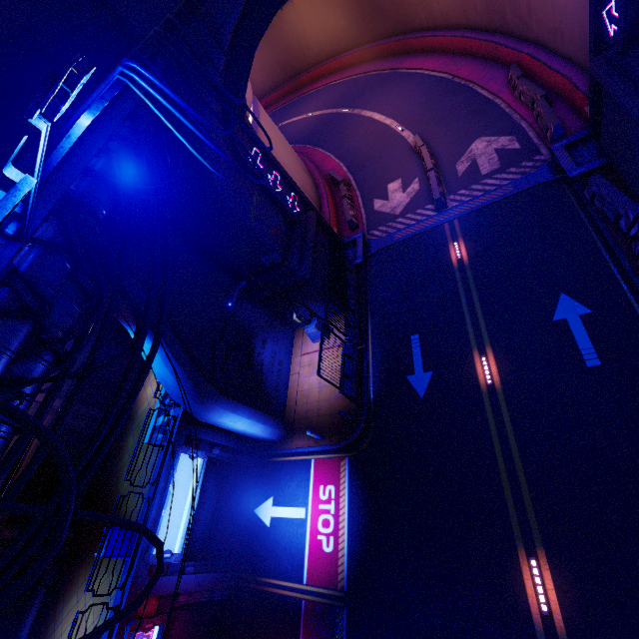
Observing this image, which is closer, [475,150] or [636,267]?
[636,267]

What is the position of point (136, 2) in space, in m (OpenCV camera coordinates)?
(-4.41, -7.63, 7.69)

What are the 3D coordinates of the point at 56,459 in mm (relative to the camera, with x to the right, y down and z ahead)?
(-2281, 1216, 2770)

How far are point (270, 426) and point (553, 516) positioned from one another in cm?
1058

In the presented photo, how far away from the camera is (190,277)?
13.7m

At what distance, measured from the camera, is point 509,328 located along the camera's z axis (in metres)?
12.2

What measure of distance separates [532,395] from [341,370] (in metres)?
7.06

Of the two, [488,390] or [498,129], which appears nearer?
[488,390]

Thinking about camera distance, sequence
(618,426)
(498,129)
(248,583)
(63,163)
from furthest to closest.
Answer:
(498,129), (248,583), (618,426), (63,163)

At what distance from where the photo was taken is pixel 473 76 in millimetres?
21281

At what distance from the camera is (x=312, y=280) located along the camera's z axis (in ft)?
50.5

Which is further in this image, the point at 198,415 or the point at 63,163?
the point at 198,415

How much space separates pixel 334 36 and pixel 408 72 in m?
12.9

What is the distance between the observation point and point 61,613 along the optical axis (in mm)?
12117

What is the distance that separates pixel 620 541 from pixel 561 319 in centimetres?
659

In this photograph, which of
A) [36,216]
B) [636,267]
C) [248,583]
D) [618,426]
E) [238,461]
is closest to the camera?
[36,216]

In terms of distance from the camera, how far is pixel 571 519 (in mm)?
8789

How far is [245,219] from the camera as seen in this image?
13031 mm

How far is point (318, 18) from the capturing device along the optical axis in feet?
110

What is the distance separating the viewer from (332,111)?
1282 inches

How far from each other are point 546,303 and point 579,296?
0.98 m

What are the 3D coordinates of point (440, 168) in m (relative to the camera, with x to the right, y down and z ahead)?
(7.18, -8.96, 18.92)

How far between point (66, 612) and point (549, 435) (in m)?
18.3
